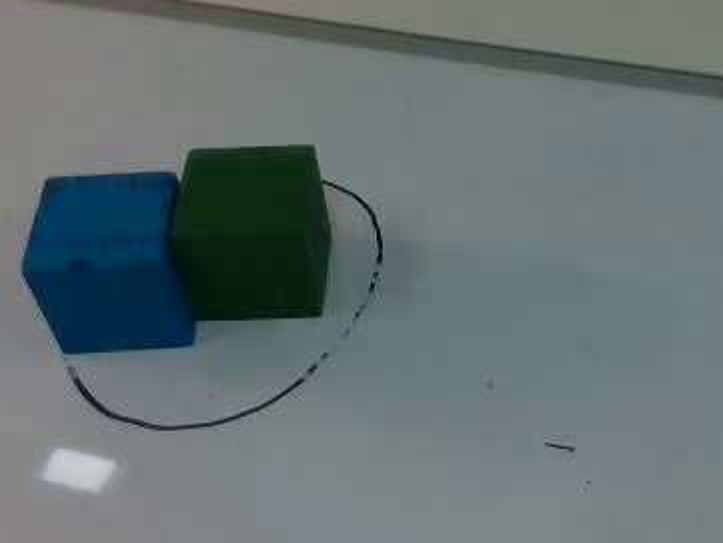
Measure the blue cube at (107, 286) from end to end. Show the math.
Physical size ≈ 6.6 cm
Edge pixels: (100, 174), (112, 348)
Size in the image = √((112 − 100)² + (348 − 174)²) = 174 px
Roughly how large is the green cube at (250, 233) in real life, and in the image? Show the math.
Physical size ≈ 6.5 cm
Edge pixels: (250, 149), (250, 317)
Size in the image = 317 − 149 = 168 px
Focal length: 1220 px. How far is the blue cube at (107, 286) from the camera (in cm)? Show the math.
Distance = focal length × physical size / size in the image = 1220 × 6.6 / 174 = 46.3 cm
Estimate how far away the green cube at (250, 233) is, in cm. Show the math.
Distance = focal length × physical size / size in the image = 1220 × 6.5 / 168 = 47.2 cm
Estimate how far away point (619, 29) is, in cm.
61.5
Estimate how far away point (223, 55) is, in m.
0.599
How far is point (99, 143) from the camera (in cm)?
55.8
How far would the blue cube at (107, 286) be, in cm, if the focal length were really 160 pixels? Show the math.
Distance = focal length × physical size / size in the image = 160 × 6.6 / 174 = 6.1 cm
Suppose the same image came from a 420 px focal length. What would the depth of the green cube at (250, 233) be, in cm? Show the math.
Distance = focal length × physical size / size in the image = 420 × 6.5 / 168 = 16.2 cm
